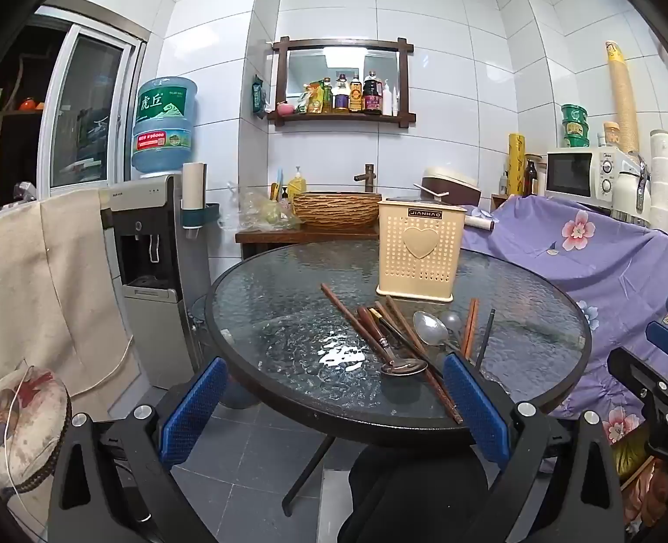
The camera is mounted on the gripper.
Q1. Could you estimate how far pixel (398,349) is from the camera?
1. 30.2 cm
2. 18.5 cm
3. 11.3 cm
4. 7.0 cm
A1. 1. 30.2 cm

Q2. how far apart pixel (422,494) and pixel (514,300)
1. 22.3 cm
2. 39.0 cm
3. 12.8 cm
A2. 2. 39.0 cm

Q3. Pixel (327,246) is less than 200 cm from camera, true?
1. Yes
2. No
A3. 1. Yes

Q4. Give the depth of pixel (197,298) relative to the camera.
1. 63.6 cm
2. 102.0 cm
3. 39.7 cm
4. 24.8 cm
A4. 2. 102.0 cm

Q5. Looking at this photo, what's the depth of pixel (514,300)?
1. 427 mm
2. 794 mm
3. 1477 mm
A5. 1. 427 mm

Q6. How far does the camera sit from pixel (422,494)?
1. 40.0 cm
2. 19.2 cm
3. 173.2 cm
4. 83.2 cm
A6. 2. 19.2 cm

